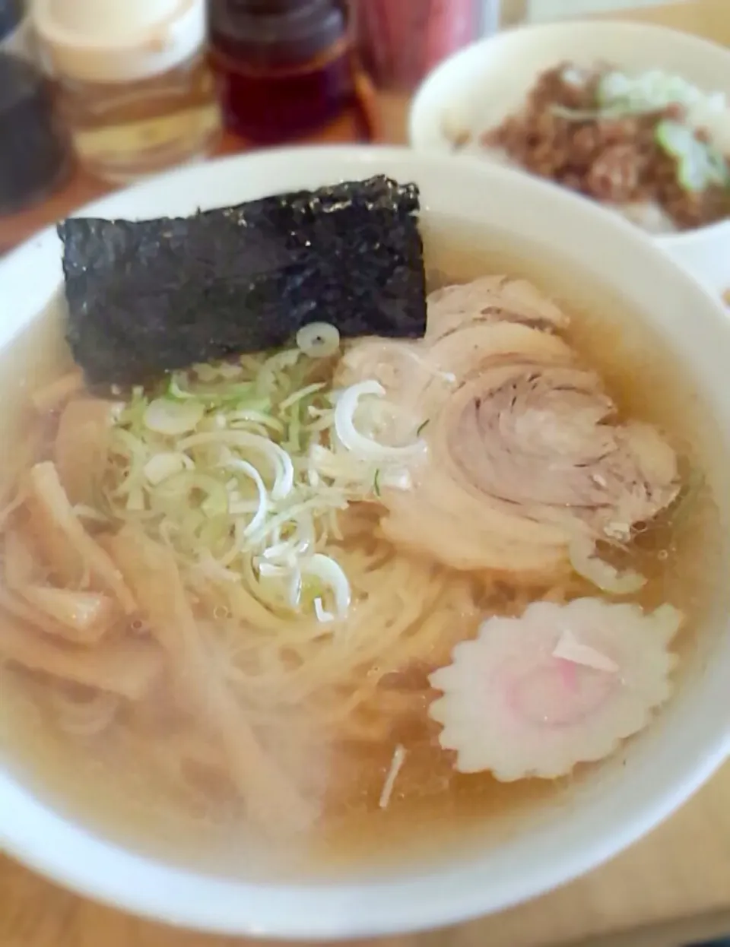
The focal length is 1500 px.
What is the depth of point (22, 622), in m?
0.343
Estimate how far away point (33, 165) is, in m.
0.467
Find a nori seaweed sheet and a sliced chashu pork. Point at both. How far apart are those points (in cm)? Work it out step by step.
Nori seaweed sheet: pixel (242, 278), depth ≈ 37.3 cm
Sliced chashu pork: pixel (510, 437), depth ≈ 36.2 cm
Difference in the image plane ≈ 7.6 cm
Depth difference = 37.3 - 36.2 = 1.1 cm
Straight-line distance = √(difference in the image plane² + depth difference²) = √(7.6² + 1.1²) = 7.7 cm
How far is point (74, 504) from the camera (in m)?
0.359
